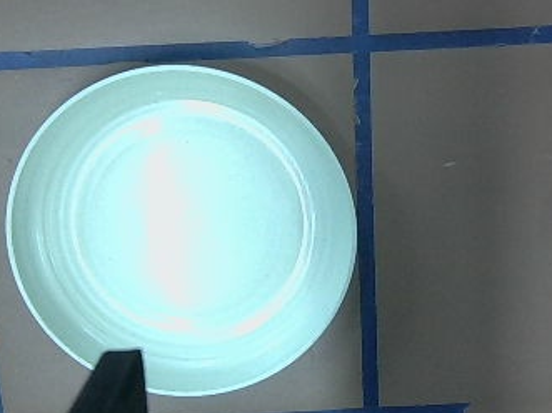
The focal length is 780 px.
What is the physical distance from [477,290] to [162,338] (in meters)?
0.195

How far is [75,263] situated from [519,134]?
10.73 inches

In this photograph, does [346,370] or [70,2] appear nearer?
[70,2]

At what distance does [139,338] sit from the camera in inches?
18.93

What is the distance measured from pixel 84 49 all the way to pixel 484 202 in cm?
24.9

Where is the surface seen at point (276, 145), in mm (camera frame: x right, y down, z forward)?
(0, -35, 445)

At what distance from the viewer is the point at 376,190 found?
1.517 ft

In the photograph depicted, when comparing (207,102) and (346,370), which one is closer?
(207,102)

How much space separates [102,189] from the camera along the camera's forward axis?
459mm

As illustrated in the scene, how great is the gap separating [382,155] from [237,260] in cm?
10.7

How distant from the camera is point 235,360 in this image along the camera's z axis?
479mm

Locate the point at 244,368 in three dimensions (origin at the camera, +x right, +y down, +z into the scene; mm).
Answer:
(-19, 98, 477)

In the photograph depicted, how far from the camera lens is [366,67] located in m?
0.442

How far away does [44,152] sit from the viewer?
1.456ft

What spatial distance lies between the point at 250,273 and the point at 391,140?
115mm

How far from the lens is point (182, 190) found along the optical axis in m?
0.459

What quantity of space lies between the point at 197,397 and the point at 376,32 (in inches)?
9.97

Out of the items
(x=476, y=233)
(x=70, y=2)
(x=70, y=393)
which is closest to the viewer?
(x=70, y=2)

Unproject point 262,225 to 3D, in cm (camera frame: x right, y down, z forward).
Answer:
(-0.8, 1.1, 46.3)

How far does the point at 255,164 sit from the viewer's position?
1.481 feet

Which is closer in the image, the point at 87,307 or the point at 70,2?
the point at 70,2

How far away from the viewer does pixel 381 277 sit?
47.8 centimetres

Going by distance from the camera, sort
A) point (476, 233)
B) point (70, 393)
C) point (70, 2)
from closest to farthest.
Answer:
1. point (70, 2)
2. point (476, 233)
3. point (70, 393)
